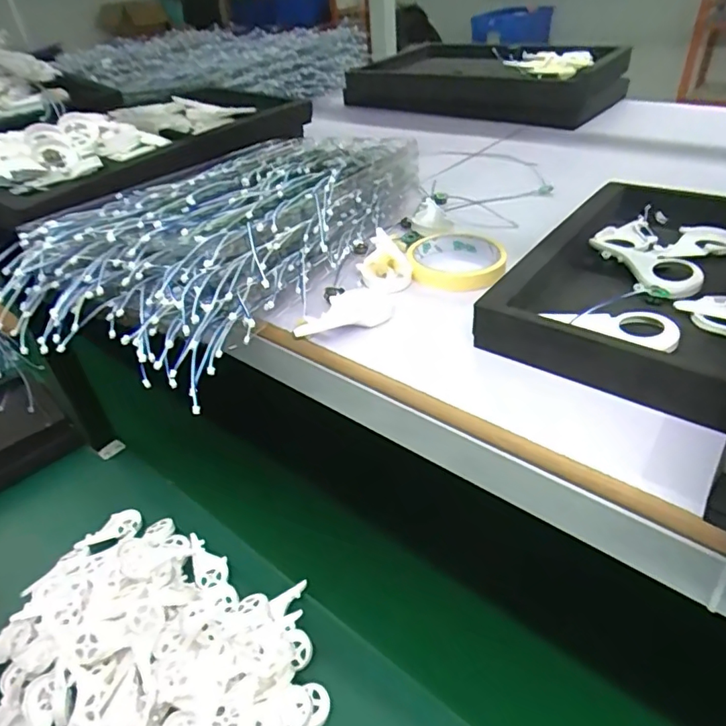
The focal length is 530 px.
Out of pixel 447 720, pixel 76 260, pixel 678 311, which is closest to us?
pixel 678 311

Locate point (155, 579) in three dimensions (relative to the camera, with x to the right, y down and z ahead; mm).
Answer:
(-280, 291, 717)

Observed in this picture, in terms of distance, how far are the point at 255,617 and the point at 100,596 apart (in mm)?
215

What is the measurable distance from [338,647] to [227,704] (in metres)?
0.14

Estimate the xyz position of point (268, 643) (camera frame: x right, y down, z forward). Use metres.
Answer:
(-0.117, 0.346, 0.657)

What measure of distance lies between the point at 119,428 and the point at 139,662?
0.48 m

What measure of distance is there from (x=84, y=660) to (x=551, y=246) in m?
0.70

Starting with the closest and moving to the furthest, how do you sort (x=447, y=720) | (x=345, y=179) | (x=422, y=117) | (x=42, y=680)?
1. (x=345, y=179)
2. (x=447, y=720)
3. (x=42, y=680)
4. (x=422, y=117)

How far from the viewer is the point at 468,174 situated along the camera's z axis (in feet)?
2.38

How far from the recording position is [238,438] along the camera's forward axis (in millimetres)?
1001

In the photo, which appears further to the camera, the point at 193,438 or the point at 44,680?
the point at 193,438

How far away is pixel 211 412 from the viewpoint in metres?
0.99

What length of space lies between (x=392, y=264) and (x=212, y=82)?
27.19 inches

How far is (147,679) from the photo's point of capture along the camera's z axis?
2.045 feet

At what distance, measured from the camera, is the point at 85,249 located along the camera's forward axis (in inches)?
16.80

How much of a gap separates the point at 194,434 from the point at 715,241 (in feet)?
2.83

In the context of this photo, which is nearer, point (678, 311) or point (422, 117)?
point (678, 311)

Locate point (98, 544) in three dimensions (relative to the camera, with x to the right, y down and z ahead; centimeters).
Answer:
(-39.8, 27.3, 80.1)

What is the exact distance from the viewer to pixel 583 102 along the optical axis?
2.555 feet

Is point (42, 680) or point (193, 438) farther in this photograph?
point (193, 438)

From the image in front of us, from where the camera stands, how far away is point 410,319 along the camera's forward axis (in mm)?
432

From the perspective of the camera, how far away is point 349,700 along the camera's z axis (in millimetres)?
614

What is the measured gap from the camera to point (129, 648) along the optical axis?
2.106 feet
